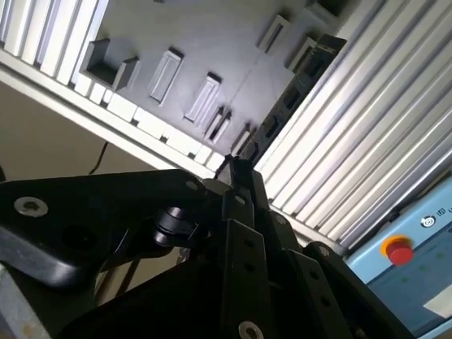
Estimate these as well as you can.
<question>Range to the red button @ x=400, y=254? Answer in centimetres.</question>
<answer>About 38.7 cm from the camera.</answer>
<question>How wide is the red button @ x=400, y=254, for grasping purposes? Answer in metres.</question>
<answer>About 0.027 m.</answer>
